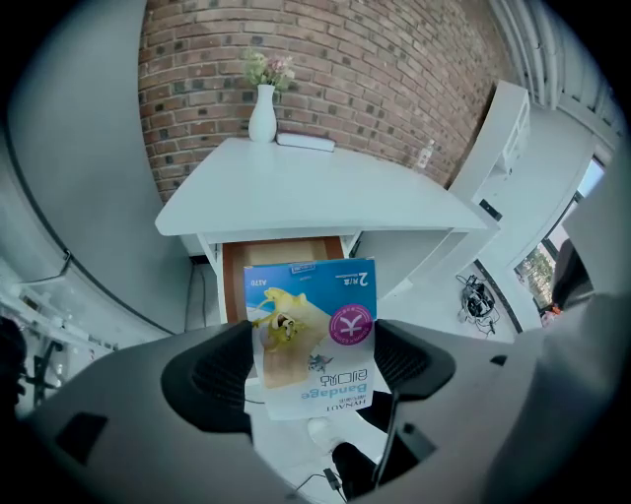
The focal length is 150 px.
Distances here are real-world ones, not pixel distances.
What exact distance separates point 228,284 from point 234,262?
0.095 meters

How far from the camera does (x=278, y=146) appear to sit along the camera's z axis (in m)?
0.476

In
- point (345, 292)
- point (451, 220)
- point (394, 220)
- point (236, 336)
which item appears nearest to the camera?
point (236, 336)

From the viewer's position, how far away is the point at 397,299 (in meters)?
1.086

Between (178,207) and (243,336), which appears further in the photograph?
(178,207)

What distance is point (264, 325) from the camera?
0.265 feet

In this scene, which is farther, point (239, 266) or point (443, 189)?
point (443, 189)

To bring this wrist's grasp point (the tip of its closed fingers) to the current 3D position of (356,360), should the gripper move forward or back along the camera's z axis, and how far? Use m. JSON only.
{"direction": "back", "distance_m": 0.026}

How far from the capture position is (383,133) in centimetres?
70.1

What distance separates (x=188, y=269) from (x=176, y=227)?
0.946 m

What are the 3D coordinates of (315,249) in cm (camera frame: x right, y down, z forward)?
(0.0, -0.3, 47.2)

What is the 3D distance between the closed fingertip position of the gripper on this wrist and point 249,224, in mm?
139

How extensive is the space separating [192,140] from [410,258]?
1237 mm

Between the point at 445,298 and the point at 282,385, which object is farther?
the point at 445,298

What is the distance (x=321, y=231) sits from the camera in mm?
308

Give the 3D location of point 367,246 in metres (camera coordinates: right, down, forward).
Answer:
(0.403, -0.030, 1.118)

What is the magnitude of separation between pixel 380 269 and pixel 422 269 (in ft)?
1.184

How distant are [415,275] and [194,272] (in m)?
1.667

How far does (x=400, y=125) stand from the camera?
0.677 meters

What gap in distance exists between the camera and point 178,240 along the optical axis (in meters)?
0.697

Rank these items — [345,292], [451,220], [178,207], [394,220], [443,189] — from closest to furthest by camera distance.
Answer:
1. [345,292]
2. [178,207]
3. [394,220]
4. [451,220]
5. [443,189]

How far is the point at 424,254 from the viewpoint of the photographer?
0.673 meters

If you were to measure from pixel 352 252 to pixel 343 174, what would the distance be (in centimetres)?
96.5

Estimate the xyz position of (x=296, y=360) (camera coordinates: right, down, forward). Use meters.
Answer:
(-0.012, 0.069, 0.080)

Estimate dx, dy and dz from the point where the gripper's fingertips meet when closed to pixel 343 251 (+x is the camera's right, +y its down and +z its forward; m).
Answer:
(0.065, -0.051, 0.270)

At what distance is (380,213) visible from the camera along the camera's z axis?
0.884 ft

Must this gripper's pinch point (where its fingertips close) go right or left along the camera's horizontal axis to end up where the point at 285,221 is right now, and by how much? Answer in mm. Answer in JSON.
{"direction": "left", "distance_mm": 47}
